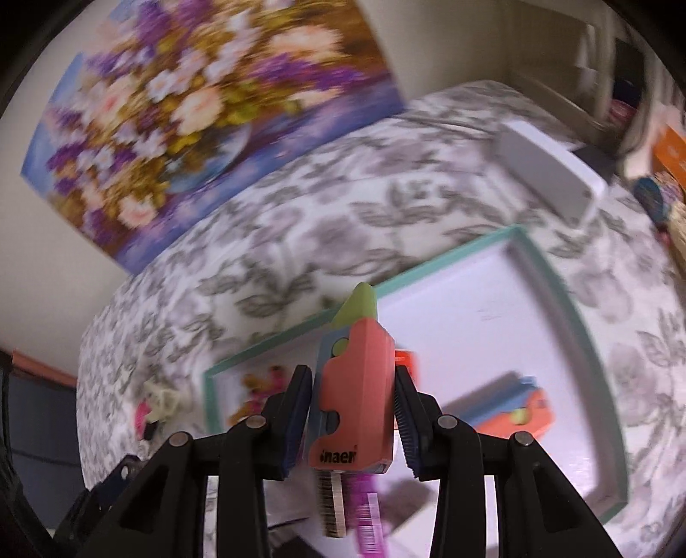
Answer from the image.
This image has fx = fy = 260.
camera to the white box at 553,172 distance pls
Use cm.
15.1 cm.

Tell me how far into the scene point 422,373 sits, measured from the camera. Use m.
0.174 m.

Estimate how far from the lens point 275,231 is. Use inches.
11.1 in.

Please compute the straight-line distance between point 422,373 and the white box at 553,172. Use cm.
20.1 cm.

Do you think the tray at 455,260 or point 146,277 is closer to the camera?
The tray at 455,260.

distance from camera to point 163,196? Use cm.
31.5 cm.

